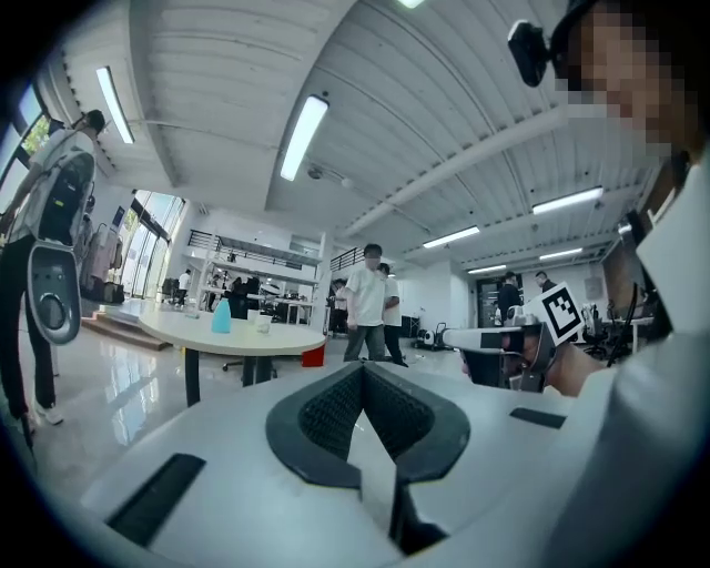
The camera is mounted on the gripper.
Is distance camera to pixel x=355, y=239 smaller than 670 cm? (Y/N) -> Y.
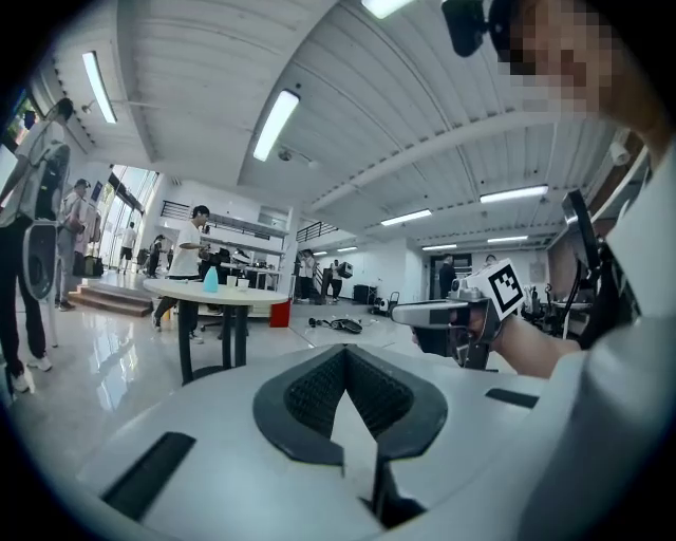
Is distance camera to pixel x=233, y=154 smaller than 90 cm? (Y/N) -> N.
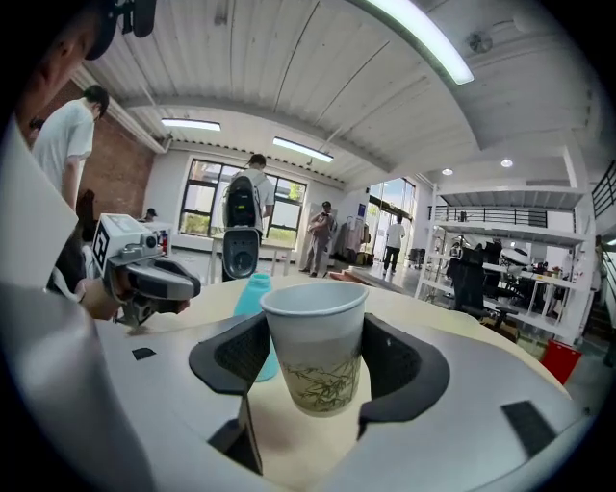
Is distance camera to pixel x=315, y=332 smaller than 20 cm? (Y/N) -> Y.
